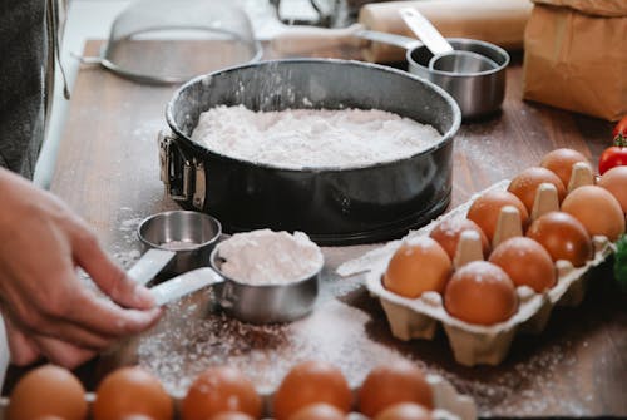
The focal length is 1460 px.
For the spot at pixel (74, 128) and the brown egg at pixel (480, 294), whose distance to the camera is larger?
The spot at pixel (74, 128).
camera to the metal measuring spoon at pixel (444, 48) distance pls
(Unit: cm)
138.0 centimeters.
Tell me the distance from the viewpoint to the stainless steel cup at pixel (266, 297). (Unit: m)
0.975 meters.
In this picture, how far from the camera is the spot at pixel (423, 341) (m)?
0.966 meters.
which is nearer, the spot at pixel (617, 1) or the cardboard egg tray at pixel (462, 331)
The cardboard egg tray at pixel (462, 331).
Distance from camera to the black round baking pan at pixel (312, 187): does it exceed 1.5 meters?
No.
